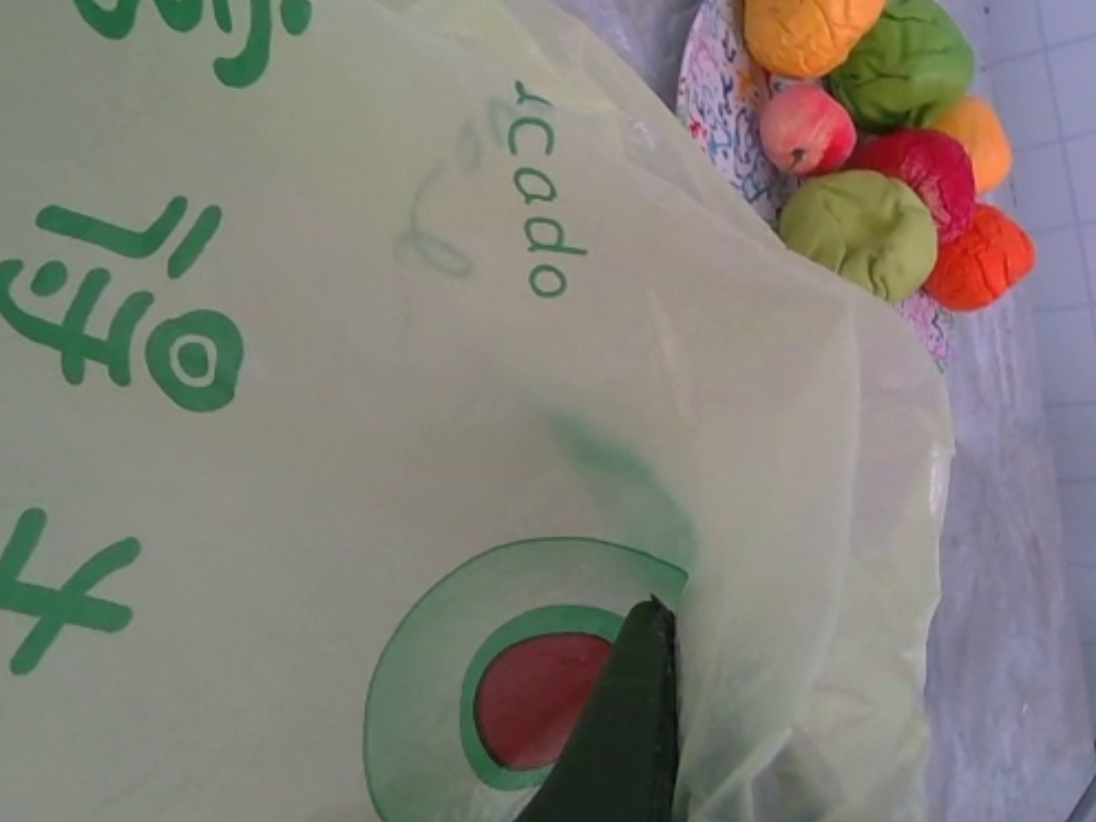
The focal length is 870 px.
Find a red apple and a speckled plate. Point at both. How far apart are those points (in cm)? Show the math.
Red apple: pixel (805, 127), depth: about 37.4 cm
Speckled plate: pixel (721, 89), depth: about 38.5 cm
Gap in the image plane: about 4.0 cm
Depth gap = 38.5 - 37.4 = 1.1 cm
Straight-line distance = sqrt(gap in the image plane^2 + depth gap^2) = sqrt(4.0^2 + 1.1^2) = 4.1 cm
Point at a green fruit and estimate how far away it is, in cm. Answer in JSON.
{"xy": [909, 67], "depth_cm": 41.2}
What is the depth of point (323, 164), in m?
0.221
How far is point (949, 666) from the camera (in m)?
0.489
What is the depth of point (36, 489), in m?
0.186
